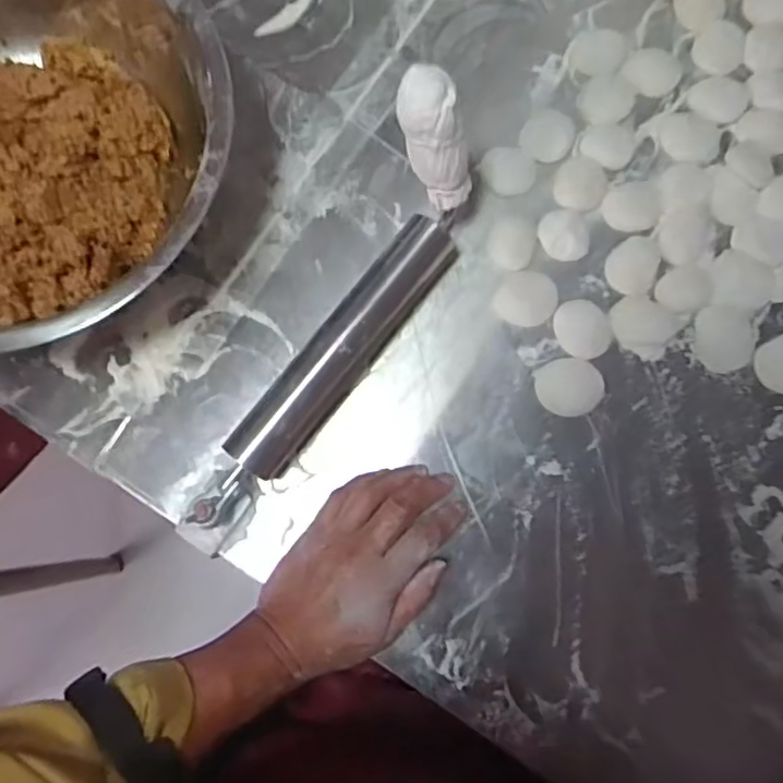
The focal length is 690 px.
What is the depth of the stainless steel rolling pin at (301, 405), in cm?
45.4
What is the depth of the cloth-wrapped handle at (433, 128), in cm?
41.0
